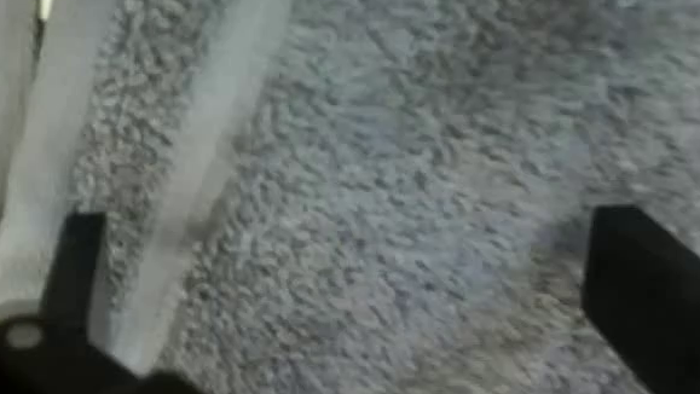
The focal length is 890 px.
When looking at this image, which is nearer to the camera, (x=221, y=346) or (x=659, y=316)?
(x=659, y=316)

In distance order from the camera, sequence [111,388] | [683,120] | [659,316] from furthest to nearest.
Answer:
[683,120] > [659,316] > [111,388]

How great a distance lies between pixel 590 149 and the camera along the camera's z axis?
6.90 inches

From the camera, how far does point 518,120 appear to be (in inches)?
6.75

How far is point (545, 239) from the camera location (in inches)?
7.18

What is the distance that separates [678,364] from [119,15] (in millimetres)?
106

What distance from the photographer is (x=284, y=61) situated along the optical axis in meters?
0.161

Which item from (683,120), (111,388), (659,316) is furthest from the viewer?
(683,120)

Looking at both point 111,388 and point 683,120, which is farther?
point 683,120

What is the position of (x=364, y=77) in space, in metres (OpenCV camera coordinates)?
(0.002, -0.022, 0.165)

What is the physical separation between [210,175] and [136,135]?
0.016m

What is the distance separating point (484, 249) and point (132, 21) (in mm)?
81

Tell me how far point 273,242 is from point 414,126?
0.116 ft

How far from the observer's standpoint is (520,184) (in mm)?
177

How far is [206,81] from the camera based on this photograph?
159mm

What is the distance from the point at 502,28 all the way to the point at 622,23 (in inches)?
0.83

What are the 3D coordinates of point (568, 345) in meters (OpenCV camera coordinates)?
(0.043, 0.030, 0.191)

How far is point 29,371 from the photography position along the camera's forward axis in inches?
4.05

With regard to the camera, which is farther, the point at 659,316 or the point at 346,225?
the point at 346,225

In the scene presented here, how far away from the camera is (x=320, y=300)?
0.182 metres

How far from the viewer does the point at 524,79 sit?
16.9 centimetres

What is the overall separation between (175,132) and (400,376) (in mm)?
70

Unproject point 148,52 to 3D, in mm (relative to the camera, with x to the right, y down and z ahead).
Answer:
(-36, -26, 155)
